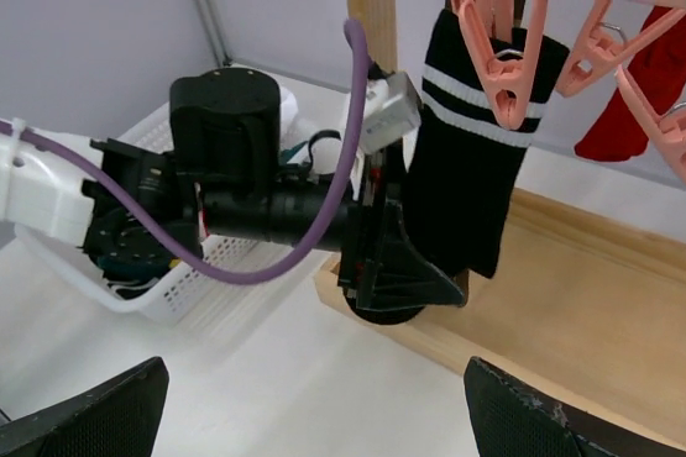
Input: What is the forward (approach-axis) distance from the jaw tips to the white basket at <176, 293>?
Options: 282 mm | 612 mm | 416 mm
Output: 282 mm
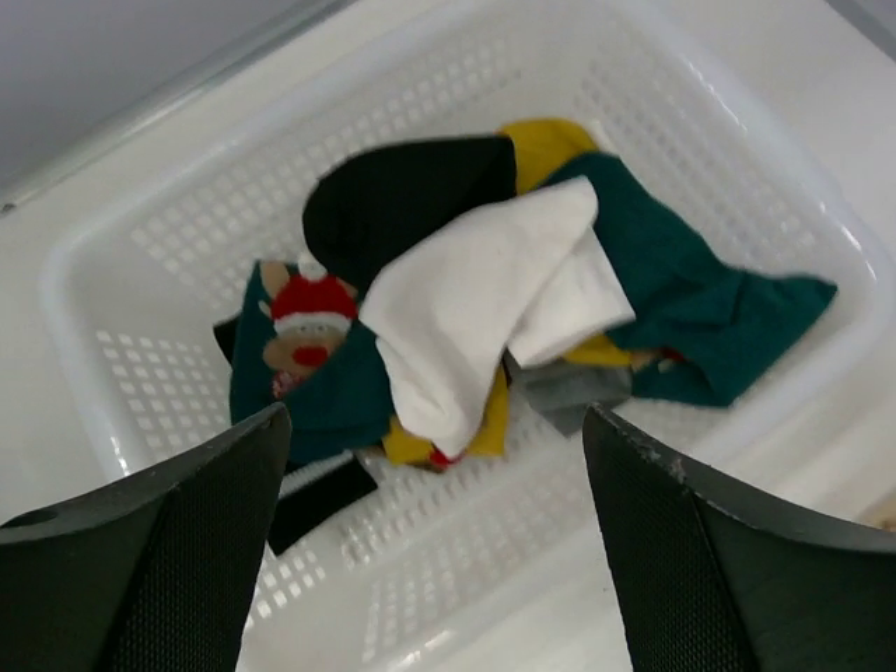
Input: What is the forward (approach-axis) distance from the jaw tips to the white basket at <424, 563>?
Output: 15 mm.
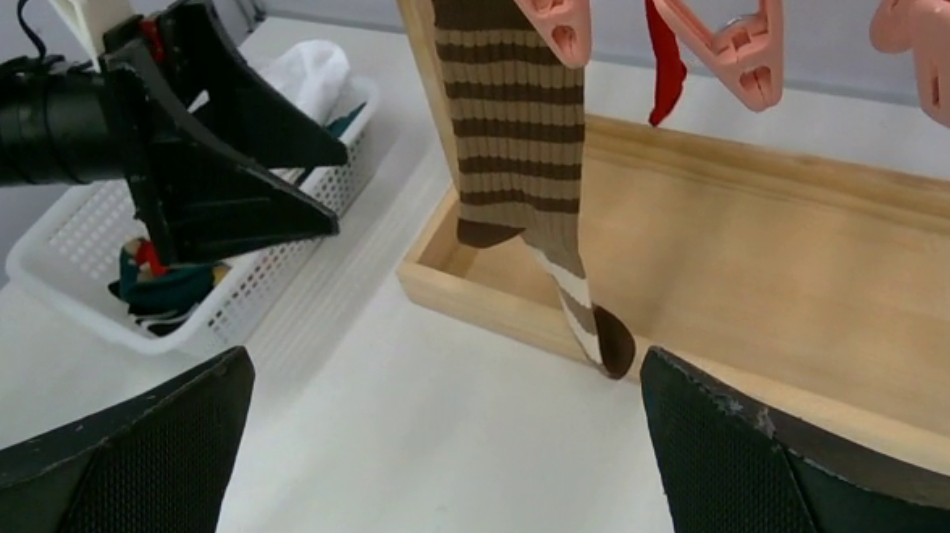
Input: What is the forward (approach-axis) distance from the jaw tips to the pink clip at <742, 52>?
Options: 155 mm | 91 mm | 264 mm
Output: 91 mm
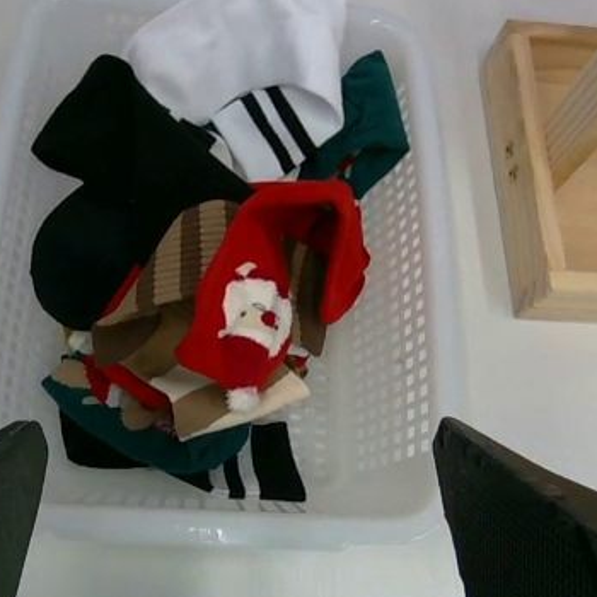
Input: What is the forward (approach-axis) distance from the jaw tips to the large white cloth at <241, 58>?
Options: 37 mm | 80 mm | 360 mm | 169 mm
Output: 360 mm
